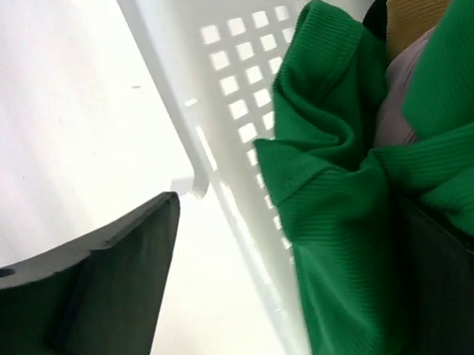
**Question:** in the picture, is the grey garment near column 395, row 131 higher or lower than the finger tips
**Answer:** higher

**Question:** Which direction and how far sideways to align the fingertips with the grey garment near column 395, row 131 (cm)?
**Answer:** 3.3 cm to the right

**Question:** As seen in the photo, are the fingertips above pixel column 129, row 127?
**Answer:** no

